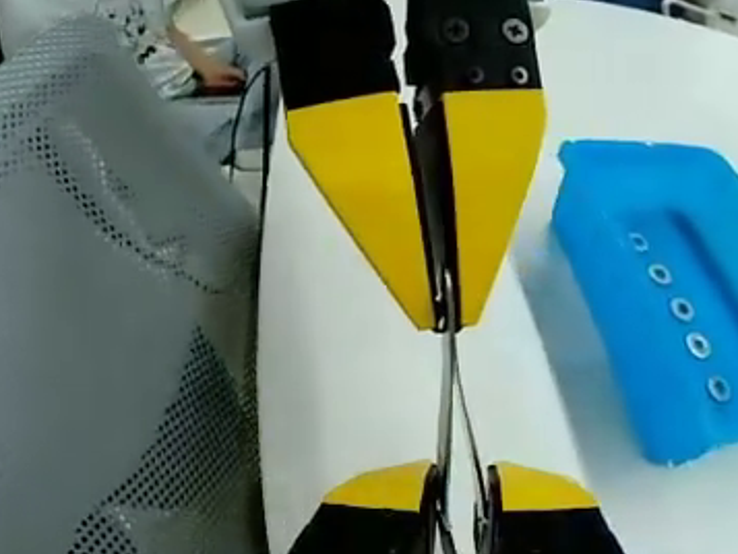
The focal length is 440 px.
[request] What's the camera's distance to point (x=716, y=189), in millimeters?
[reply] About 201 millimeters from the camera.
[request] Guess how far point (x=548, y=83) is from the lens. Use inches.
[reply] Estimated at 13.9 inches.
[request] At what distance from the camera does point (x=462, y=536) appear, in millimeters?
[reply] 143 millimeters, roughly.
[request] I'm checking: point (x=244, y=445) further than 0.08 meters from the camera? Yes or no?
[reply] Yes
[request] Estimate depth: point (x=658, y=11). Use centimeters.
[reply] Approximately 132.4 centimeters.
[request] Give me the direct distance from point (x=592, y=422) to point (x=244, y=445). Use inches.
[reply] Approximately 6.2 inches.
